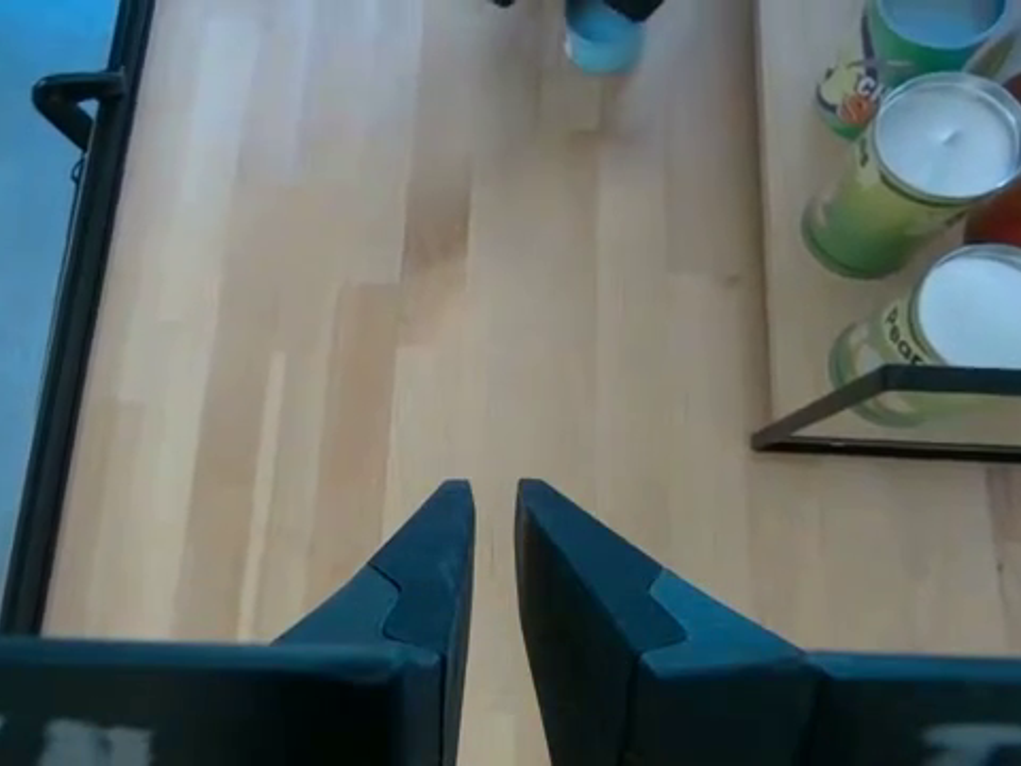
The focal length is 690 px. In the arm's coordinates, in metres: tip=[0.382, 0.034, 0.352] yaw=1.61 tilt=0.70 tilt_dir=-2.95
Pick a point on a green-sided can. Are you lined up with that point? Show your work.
Green-sided can: pixel (915, 35)
Where the gripper would land if lowered straight down: (518, 601)
Error right in the picture: about 0.222 m
Error up in the picture: about 0.276 m
Picture right, in the arm's axes = (cos(yaw), sin(yaw)) = (cos(1.61), sin(1.61)) = (-0.039, 0.999)
Picture up, in the arm's axes = (-sin(yaw), cos(yaw)) = (-0.999, -0.039)
Move = error right * picture right + error up * picture up = 0.222 * (-0.039, 0.999) + 0.276 * (-0.999, -0.039) = (-0.284, 0.211) m
Goal = tip + move = (0.382, 0.034) + (-0.284, 0.211) = (0.098, 0.245) m
Length of the move = sqrt((-0.284)^2 + 0.211^2) = 0.354 m
Lined up (within 0.02 m)? 0.354 >= 0.02, so no
